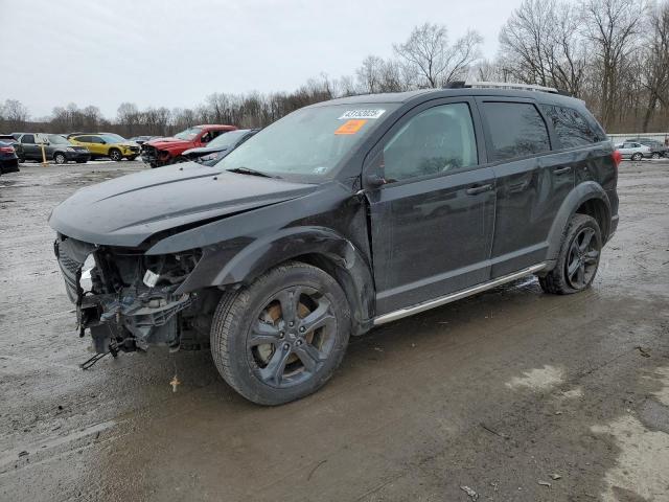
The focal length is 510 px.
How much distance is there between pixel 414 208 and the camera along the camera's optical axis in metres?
3.41

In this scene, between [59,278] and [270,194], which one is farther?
[59,278]

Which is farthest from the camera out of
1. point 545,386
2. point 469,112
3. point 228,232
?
point 469,112

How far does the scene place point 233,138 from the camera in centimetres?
1523

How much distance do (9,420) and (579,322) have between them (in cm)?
419

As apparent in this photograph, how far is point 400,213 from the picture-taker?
3.36 metres

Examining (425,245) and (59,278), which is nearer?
(425,245)

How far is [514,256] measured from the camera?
4.21m

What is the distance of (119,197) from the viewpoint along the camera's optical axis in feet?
10.5

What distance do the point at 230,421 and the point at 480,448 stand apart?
1371 mm

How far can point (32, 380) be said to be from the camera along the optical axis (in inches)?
133

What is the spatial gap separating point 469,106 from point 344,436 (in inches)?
103

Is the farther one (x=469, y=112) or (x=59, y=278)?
(x=59, y=278)

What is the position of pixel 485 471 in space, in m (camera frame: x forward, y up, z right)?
(2.46, -1.06, 0.73)

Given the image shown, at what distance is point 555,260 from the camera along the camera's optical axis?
4.66 meters

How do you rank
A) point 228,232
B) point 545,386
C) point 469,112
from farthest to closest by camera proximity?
point 469,112
point 545,386
point 228,232

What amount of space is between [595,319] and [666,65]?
70.5 m

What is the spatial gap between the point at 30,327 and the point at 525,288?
4.61 meters

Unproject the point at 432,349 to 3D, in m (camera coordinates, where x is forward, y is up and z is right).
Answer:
(3.81, -0.74, 0.73)

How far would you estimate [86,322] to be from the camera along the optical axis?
284 cm

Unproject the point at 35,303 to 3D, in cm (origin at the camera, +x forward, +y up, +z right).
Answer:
(484, -50, -284)

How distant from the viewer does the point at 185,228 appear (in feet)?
8.61

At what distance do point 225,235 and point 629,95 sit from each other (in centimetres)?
7357
